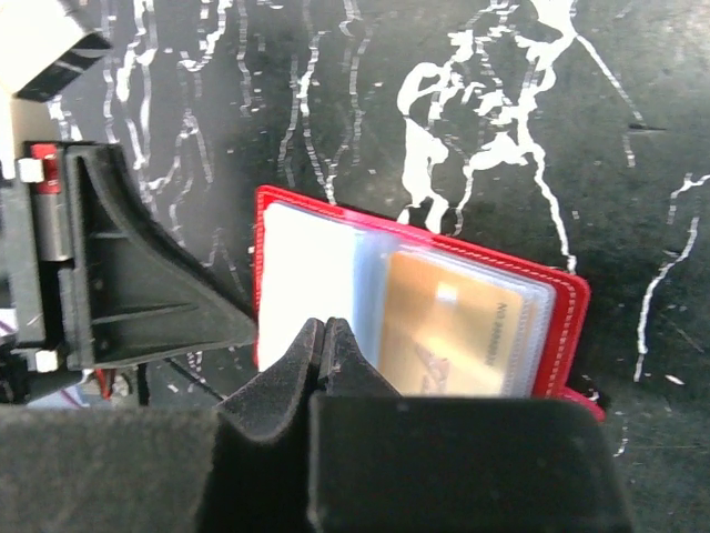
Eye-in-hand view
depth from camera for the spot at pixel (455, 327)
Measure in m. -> 0.18m
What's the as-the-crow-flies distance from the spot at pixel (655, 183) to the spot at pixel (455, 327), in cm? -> 8cm
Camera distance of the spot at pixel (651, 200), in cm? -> 14cm
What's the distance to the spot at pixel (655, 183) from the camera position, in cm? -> 14cm
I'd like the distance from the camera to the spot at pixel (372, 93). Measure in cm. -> 19cm
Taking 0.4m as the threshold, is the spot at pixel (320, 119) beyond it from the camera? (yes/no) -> no
